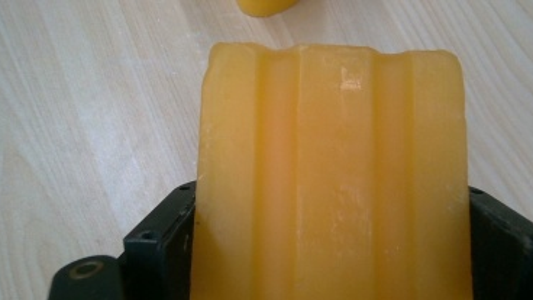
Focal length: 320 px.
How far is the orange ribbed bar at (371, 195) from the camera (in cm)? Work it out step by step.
Real size: about 6.6 cm
Edges: (197, 195), (467, 195)
Apparent size = 467 - 197 = 270 px
Depth = focal length * real size / apparent size = 320 * 6.6 / 270 = 7.8 cm
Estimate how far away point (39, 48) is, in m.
0.172
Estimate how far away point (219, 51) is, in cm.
8.1
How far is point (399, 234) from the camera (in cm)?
7.5
